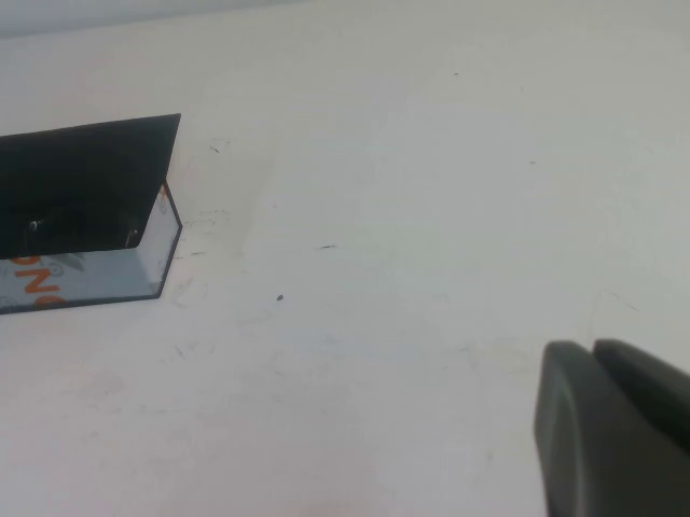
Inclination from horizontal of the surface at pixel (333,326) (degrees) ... 0
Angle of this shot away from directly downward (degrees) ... 51
